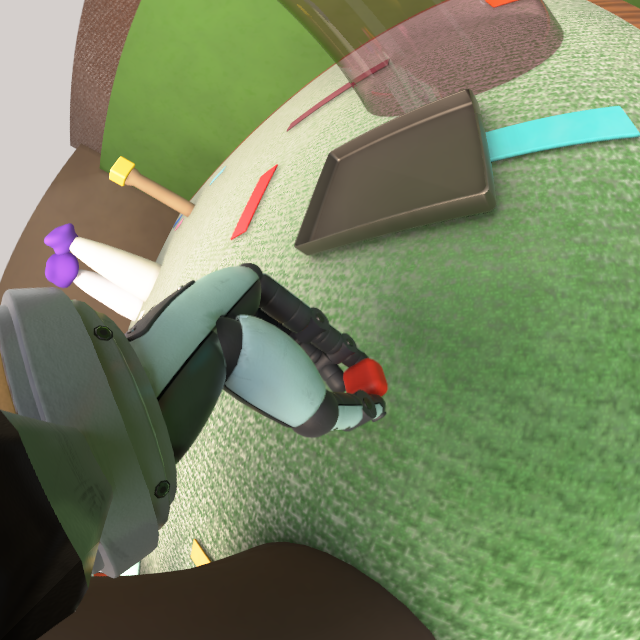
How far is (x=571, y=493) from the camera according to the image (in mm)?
96

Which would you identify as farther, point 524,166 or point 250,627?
point 524,166

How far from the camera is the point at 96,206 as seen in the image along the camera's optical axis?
2.453 m

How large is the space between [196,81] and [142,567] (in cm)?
247.0

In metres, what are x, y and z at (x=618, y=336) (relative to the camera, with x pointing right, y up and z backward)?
(0.178, -0.010, -0.106)

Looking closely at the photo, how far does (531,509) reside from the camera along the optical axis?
0.359ft

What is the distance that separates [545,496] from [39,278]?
3715mm

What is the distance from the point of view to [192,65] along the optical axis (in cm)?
123.4

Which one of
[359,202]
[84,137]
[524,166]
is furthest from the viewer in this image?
[84,137]

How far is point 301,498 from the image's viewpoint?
232 millimetres

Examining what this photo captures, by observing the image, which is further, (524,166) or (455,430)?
(524,166)

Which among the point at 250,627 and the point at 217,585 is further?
the point at 217,585

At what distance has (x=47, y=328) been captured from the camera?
1.19 inches

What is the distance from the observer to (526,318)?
158mm

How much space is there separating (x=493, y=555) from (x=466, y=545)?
2.0 cm

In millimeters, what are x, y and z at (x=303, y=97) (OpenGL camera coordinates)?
(-66, 892, -918)

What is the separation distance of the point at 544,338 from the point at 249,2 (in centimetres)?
186.9

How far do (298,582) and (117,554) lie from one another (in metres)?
0.191

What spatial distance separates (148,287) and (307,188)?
1581 mm

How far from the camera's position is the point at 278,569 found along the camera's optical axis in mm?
161

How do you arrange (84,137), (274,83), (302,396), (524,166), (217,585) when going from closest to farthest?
(302,396) < (217,585) < (524,166) < (274,83) < (84,137)

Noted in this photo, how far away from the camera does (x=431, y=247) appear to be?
0.239 m

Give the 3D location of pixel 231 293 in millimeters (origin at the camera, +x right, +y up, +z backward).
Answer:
(-28, 8, -89)
